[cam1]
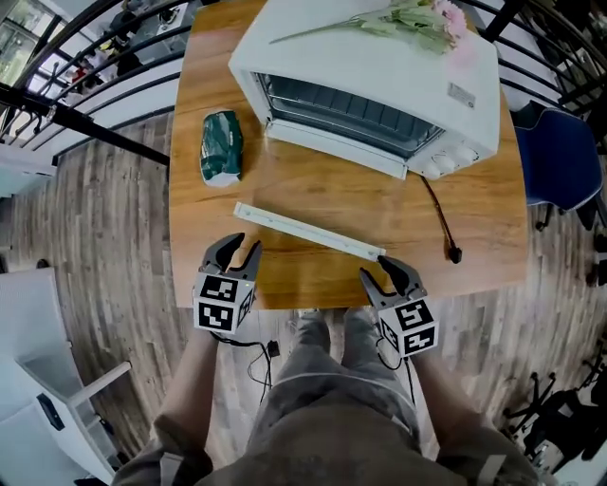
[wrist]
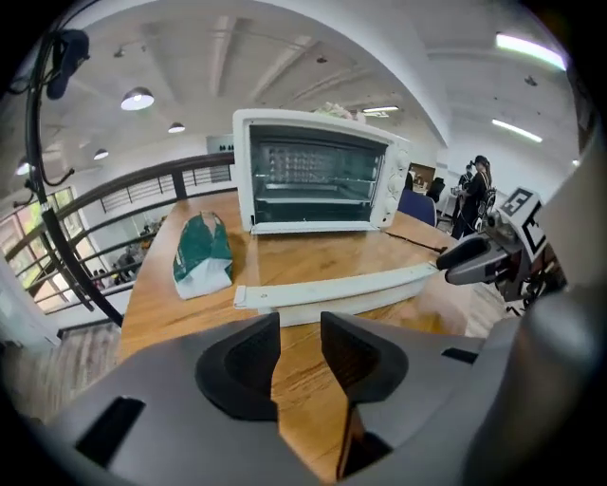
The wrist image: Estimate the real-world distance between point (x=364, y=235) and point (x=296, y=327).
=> I get 30.6 cm.
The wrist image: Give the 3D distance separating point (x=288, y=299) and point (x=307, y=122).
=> Approximately 29.1 cm.
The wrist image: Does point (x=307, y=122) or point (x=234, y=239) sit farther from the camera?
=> Point (x=234, y=239) is the farther one.
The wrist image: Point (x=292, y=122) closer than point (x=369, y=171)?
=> yes
